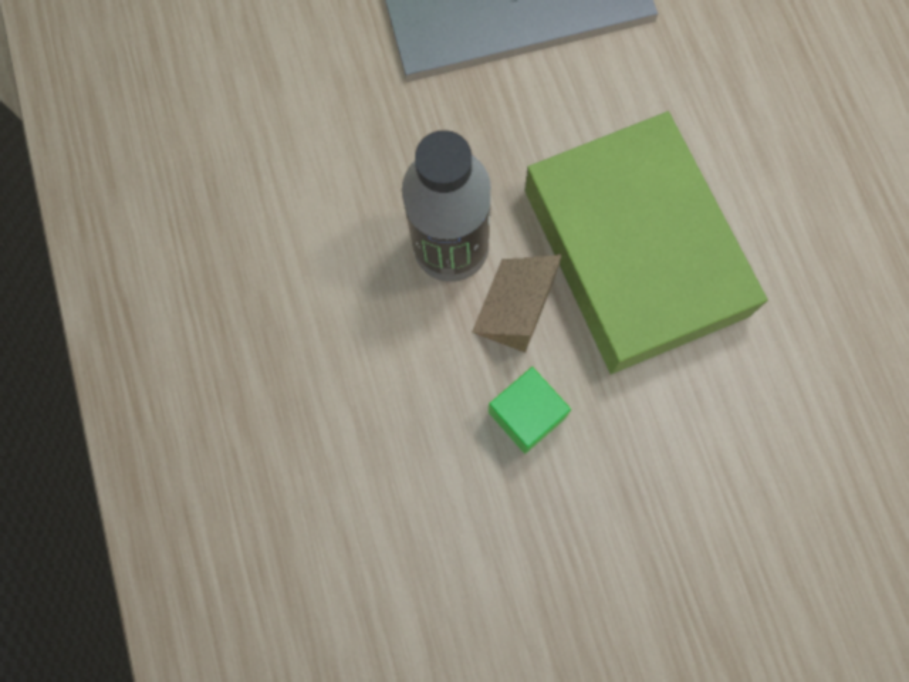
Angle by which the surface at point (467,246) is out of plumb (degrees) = 0
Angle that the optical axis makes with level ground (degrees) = 76
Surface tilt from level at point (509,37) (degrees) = 0
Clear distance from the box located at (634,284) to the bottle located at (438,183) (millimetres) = 35
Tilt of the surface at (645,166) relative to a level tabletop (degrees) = 0
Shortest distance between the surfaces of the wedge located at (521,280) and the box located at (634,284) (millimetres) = 6
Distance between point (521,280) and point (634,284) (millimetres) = 69
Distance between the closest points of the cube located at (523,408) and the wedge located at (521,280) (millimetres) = 16
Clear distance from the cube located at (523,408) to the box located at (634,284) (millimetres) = 40
